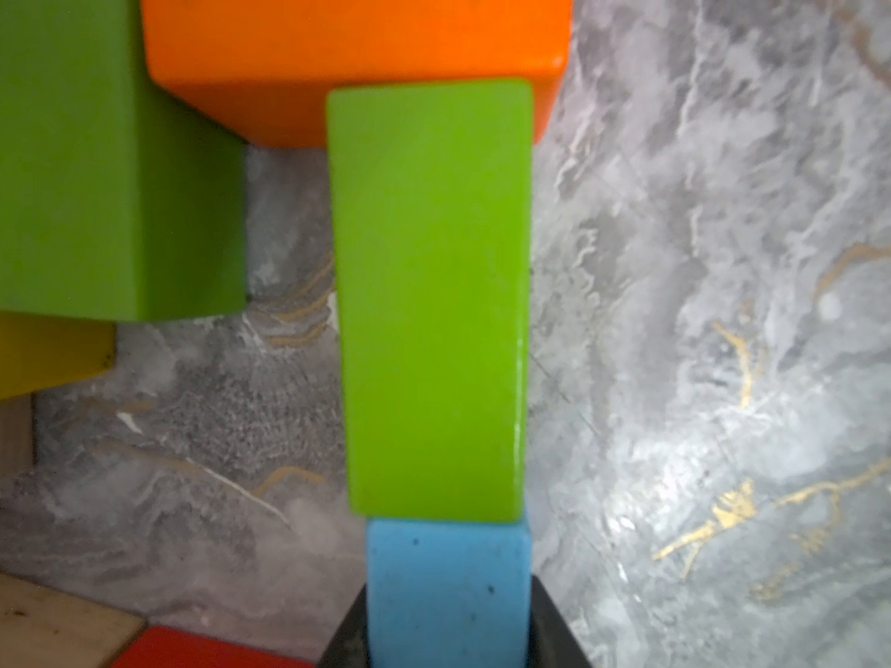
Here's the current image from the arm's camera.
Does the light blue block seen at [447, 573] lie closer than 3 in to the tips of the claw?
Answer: Yes.
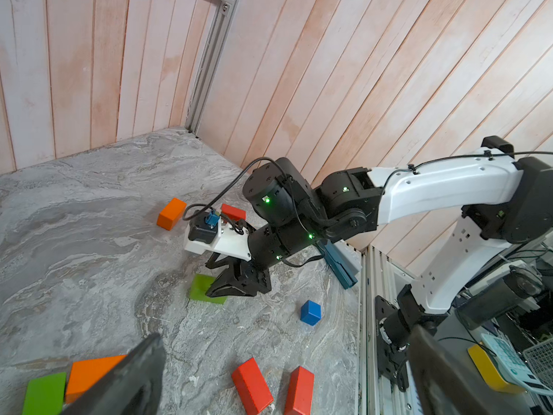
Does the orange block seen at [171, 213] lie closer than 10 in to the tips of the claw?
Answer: No.
